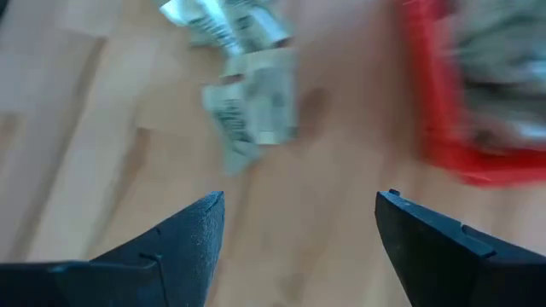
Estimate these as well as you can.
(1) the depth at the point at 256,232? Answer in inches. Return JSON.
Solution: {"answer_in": 6.7}
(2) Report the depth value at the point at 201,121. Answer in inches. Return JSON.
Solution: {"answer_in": 7.3}
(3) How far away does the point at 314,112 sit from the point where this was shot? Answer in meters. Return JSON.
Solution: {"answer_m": 0.179}
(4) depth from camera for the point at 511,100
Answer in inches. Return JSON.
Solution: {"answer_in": 5.4}
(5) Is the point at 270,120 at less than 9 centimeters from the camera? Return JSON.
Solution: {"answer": false}
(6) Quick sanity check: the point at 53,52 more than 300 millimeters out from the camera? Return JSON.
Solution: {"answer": false}
